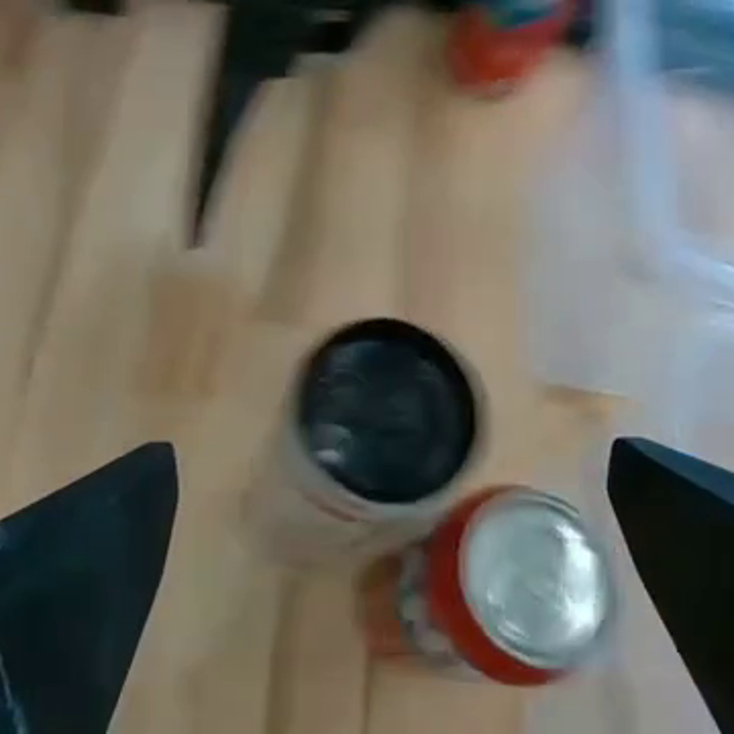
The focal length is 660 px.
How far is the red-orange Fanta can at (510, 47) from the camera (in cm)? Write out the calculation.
Actual span ≈ 6.9 cm
Edge pixels: (447, 47), (551, 47)
Span in the image = 551 − 447 = 104 px
Distance from the camera = focal length × actual span / span in the image = 660 × 6.9 / 104 = 43.8 cm
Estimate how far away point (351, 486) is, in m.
0.172
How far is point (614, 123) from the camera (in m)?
0.480
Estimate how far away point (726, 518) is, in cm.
8.0
